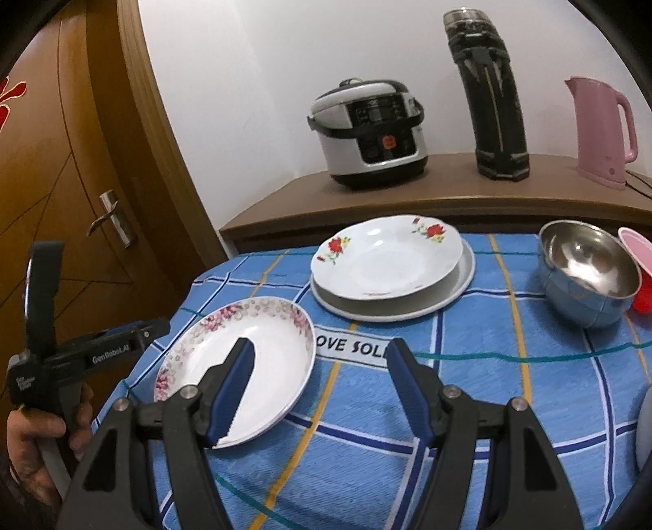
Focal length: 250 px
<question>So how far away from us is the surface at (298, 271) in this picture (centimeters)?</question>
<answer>That's 35.2cm.</answer>
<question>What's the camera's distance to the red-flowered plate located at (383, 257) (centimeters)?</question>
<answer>Roughly 31.3cm from the viewpoint.</answer>
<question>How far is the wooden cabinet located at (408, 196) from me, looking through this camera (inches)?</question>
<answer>The wooden cabinet located at (408, 196) sits about 14.1in away.</answer>
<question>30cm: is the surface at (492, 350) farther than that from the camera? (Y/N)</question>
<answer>N</answer>
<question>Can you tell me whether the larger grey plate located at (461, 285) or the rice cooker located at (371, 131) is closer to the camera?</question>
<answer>Closer: the larger grey plate</answer>
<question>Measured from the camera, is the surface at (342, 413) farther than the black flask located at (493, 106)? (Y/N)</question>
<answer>N</answer>
